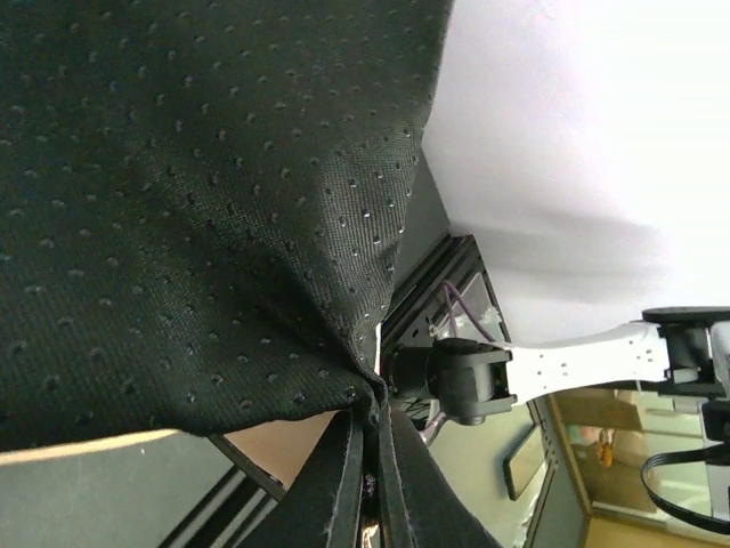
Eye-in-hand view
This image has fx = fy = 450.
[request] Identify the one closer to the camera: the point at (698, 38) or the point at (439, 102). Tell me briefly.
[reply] The point at (698, 38) sits closer.
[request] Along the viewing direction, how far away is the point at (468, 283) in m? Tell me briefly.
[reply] It's 0.747 m away.
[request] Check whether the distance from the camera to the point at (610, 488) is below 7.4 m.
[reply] yes
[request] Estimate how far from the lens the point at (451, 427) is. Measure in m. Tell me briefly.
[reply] It's roughly 0.665 m from the lens.
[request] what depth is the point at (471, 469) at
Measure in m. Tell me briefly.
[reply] 0.696 m or so.
